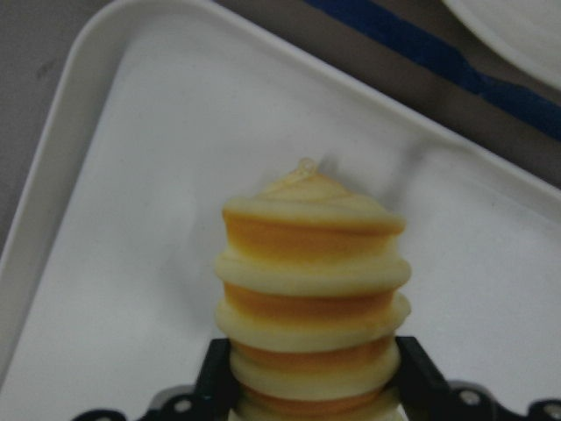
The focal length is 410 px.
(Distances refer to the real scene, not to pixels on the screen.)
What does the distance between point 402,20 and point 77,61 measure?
10.8 centimetres

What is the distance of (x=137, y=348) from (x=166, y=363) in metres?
0.01

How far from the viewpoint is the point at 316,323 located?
11.3 cm

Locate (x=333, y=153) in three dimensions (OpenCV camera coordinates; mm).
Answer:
(18, -21, 146)

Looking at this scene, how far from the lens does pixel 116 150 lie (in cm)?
14.9

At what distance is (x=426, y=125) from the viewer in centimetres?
13.6

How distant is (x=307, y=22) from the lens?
13.7 cm

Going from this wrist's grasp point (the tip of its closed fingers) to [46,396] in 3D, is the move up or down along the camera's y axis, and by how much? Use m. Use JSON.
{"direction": "down", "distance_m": 0.024}

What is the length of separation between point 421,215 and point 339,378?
0.223 feet

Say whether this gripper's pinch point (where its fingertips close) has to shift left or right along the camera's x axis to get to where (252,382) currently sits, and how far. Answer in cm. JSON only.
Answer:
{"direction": "left", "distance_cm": 2.0}

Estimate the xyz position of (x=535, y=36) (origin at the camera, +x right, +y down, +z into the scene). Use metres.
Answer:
(0.081, -0.056, 0.129)

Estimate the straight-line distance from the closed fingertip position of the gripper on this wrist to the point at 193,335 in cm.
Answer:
4.9

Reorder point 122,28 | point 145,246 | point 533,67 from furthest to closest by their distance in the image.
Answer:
point 145,246, point 122,28, point 533,67

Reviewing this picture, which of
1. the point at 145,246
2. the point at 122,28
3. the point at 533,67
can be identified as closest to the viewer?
the point at 533,67

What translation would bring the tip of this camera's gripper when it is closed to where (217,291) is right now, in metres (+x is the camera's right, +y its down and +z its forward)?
(-0.037, -0.026, 0.001)

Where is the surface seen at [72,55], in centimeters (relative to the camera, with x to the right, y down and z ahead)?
(-6.8, -5.0, 13.1)

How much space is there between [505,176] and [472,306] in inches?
2.05

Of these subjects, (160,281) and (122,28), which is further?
(160,281)

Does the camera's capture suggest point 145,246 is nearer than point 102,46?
No

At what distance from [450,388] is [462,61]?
0.10 meters

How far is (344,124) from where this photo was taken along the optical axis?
14.3 cm

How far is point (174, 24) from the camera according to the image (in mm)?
136

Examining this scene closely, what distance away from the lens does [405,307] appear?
151 millimetres

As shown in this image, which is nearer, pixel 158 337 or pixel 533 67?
pixel 533 67

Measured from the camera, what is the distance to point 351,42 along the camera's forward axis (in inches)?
5.43

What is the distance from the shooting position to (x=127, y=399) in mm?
176

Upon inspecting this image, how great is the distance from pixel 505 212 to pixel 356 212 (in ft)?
0.22
